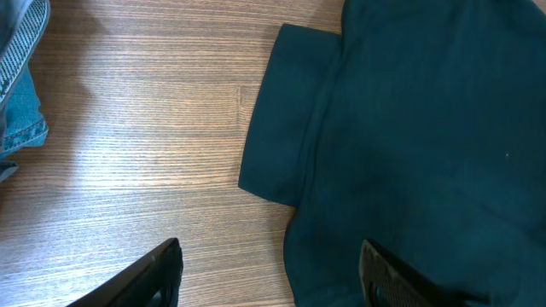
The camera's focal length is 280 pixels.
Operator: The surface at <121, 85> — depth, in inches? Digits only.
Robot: 9.6
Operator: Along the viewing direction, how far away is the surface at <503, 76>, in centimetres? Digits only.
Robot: 35.5
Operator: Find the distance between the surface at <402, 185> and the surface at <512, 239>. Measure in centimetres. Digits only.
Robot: 18.7
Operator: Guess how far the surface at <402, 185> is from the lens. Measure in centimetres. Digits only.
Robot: 32.0
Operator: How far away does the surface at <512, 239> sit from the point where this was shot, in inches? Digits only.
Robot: 14.2
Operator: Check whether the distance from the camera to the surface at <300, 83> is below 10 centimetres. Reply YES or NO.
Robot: NO
